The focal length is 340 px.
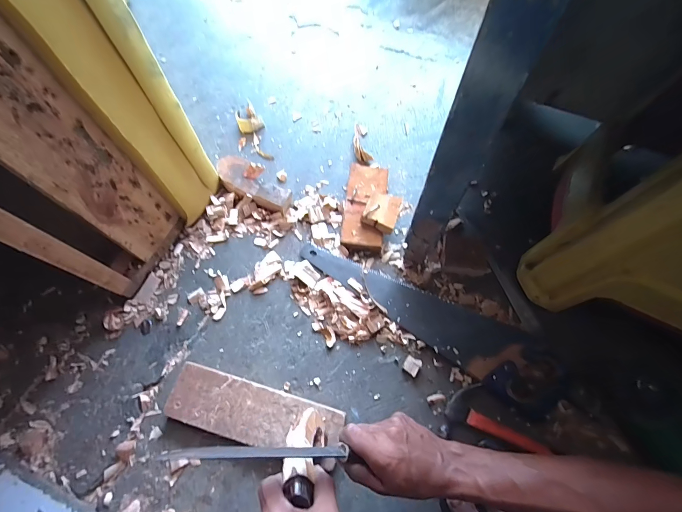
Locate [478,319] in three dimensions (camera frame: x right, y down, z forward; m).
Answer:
(0.234, 0.108, 0.571)

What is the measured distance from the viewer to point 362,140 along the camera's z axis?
0.746 m

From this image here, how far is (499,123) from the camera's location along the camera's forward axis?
32.2 cm

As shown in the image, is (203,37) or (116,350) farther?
(203,37)

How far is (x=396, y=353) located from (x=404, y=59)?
70.6cm

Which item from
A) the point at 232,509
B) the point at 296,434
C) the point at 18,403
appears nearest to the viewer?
the point at 296,434

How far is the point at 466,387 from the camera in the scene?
534 millimetres

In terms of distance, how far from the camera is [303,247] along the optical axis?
25.36 inches

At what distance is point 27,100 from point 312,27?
2.423ft

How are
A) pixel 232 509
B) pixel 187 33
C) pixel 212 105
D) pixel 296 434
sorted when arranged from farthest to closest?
pixel 187 33 > pixel 212 105 > pixel 232 509 > pixel 296 434

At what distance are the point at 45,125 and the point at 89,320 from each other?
359mm

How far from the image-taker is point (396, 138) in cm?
74.5

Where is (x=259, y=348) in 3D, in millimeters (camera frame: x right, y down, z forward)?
(-141, 160, 580)

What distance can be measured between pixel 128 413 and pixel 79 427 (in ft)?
0.252

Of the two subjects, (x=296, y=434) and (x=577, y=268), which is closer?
(x=296, y=434)

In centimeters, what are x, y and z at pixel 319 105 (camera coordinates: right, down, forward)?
(-5.1, -35.0, 78.1)

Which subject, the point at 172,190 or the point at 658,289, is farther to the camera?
the point at 172,190

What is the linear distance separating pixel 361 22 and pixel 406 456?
3.191 feet

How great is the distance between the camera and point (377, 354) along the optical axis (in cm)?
57.3

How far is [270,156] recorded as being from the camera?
728 millimetres

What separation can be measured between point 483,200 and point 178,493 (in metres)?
0.729

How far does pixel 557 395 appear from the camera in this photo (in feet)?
1.776

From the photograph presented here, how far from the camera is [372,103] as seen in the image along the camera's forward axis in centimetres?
78.4
